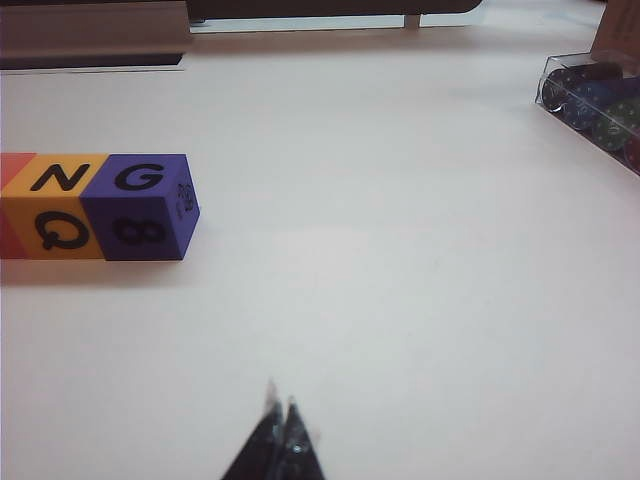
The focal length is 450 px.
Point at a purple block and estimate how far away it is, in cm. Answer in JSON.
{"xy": [138, 202], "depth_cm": 27.0}
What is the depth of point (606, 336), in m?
0.246
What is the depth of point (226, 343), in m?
0.246
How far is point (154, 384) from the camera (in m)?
0.228
